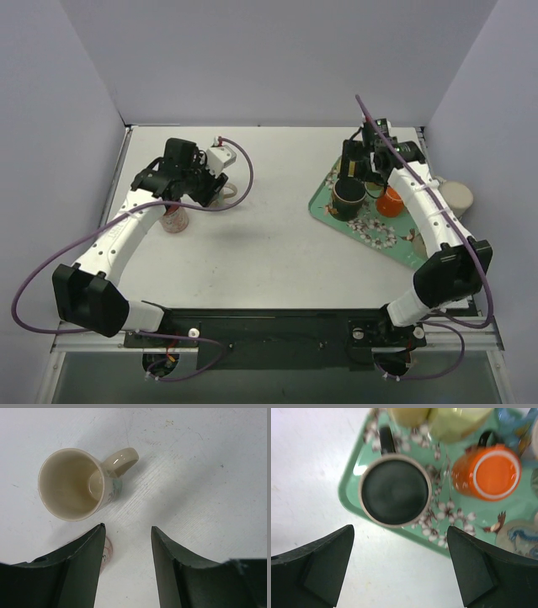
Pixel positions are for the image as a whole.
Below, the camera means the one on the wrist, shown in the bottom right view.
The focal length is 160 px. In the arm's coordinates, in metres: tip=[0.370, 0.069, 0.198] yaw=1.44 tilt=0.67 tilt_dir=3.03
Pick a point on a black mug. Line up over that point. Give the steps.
Black mug: pixel (396, 493)
Where the gripper would land: (402, 509)
Gap right in the picture ≈ -0.009 m
Gap up in the picture ≈ 0.022 m
Picture right, in the arm's axes = (cos(yaw), sin(yaw)) = (cos(1.44), sin(1.44)) = (0.130, 0.991)
Picture up, in the arm's axes = (-sin(yaw), cos(yaw)) = (-0.991, 0.130)
Move = gap right · picture right + gap up · picture up = -0.009 · (0.130, 0.991) + 0.022 · (-0.991, 0.130) = (-0.023, -0.006) m
Target = tip + move = (0.370, 0.069) + (-0.023, -0.006) = (0.347, 0.063) m
Distance to move = √((-0.023)² + (-0.006)²) = 0.024 m
Lined up before moving (within 0.02 m)? 0.024 ≥ 0.02, so no
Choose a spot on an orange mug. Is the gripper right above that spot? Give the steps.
Orange mug: pixel (487, 470)
Where the gripper would land: (402, 509)
Gap right in the picture ≈ 0.126 m
Gap up in the picture ≈ 0.054 m
Picture right, in the arm's axes = (cos(yaw), sin(yaw)) = (cos(1.44), sin(1.44)) = (0.130, 0.991)
Picture up, in the arm's axes = (-sin(yaw), cos(yaw)) = (-0.991, 0.130)
Move = gap right · picture right + gap up · picture up = 0.126 · (0.130, 0.991) + 0.054 · (-0.991, 0.130) = (-0.037, 0.132) m
Target = tip + move = (0.370, 0.069) + (-0.037, 0.132) = (0.333, 0.201) m
Distance to move = √((-0.037)² + 0.132²) = 0.137 m
Lined up (within 0.02 m)? 0.137 ≥ 0.02, so no
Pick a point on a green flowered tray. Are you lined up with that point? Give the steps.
Green flowered tray: pixel (350, 487)
Where the gripper would land: (402, 509)
Gap right in the picture ≈ -0.108 m
Gap up in the picture ≈ 0.021 m
Picture right, in the arm's axes = (cos(yaw), sin(yaw)) = (cos(1.44), sin(1.44)) = (0.130, 0.991)
Picture up, in the arm's axes = (-sin(yaw), cos(yaw)) = (-0.991, 0.130)
Move = gap right · picture right + gap up · picture up = -0.108 · (0.130, 0.991) + 0.021 · (-0.991, 0.130) = (-0.035, -0.104) m
Target = tip + move = (0.370, 0.069) + (-0.035, -0.104) = (0.335, -0.035) m
Distance to move = √((-0.035)² + (-0.104)²) = 0.110 m
Lined up (within 0.02 m)? 0.110 ≥ 0.02, so no
